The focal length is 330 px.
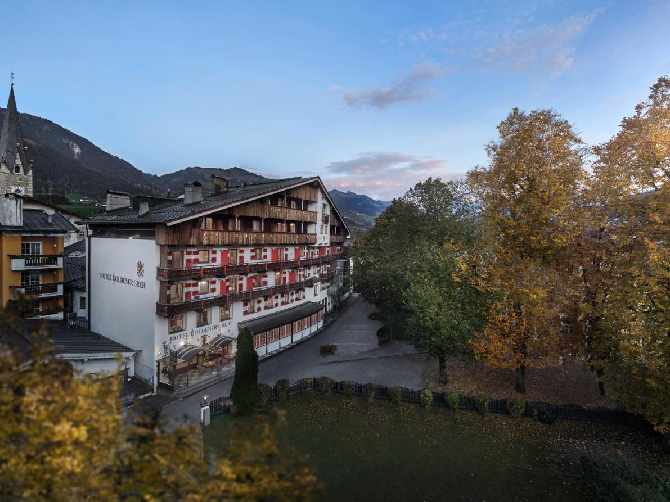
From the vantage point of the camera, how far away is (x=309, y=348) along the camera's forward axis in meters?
33.3

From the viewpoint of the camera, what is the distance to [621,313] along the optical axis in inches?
598

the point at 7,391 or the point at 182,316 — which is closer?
the point at 7,391

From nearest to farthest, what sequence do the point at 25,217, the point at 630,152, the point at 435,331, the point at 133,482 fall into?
the point at 133,482
the point at 630,152
the point at 435,331
the point at 25,217

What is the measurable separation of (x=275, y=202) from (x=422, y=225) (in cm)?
1733

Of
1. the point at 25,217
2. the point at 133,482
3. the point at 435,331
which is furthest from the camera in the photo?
the point at 25,217

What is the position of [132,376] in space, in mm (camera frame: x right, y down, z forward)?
(-14414, 8966, 23410)

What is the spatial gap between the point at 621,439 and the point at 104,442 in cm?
2335

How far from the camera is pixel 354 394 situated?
73.9ft

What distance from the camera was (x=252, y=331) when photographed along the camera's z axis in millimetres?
28064

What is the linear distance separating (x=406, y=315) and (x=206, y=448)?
98.0 feet

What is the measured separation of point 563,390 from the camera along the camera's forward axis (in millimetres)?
22705

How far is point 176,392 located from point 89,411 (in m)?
20.0

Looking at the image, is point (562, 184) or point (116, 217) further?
point (116, 217)

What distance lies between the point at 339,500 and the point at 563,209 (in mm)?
17805

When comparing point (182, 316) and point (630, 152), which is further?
point (182, 316)

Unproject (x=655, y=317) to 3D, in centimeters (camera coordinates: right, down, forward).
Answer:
(1438, 302, 1530)

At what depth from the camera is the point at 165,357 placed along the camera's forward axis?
22763 mm

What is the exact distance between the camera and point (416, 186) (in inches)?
1595

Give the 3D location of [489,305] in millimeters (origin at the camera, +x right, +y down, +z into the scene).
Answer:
(9703, 3440, 21170)

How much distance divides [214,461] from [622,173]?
2076 cm

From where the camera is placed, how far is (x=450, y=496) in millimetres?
13507

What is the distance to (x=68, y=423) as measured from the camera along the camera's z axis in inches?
178
